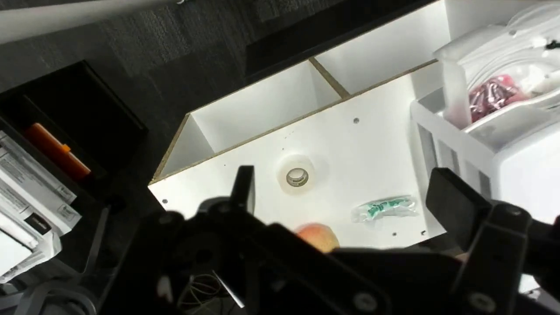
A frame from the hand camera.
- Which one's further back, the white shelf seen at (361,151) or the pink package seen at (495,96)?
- The white shelf is further away.
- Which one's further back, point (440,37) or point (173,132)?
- Point (173,132) is further away.
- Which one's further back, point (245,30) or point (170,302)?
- Point (245,30) is further away.
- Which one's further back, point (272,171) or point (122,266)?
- Point (272,171) is further away.
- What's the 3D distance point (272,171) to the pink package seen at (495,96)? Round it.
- Around 28 centimeters.
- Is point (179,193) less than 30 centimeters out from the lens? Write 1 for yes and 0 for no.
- 0
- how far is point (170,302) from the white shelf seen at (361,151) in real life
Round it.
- Around 40 centimeters, point to point.
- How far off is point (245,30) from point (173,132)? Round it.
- roughly 49 centimeters
